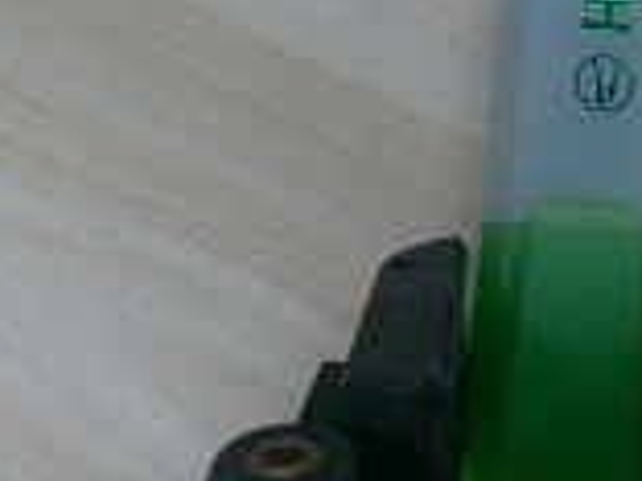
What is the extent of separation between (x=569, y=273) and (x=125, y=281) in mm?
62

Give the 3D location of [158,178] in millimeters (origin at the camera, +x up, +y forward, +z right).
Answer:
(8, 126, -21)

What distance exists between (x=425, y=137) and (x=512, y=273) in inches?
1.39

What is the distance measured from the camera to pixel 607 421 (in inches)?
3.37

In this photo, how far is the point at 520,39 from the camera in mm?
94

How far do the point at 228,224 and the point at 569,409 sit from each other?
2.16 inches

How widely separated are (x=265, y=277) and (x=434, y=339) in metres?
0.048

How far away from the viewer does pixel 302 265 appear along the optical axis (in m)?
0.120

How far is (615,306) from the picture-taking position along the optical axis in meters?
0.087

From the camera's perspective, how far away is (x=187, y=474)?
0.119 meters

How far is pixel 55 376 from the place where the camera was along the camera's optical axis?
0.124m

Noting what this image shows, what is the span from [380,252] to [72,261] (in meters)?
0.041

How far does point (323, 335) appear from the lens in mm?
118

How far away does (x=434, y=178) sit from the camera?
0.390ft

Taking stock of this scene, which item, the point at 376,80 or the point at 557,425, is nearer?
the point at 557,425

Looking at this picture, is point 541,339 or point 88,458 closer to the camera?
point 541,339

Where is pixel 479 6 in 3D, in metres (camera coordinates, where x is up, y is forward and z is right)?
(0.032, 0.122, 0.022)

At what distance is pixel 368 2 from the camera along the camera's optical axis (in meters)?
0.125

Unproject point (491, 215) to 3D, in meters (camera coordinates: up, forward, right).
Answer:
(0.003, 0.093, 0.018)
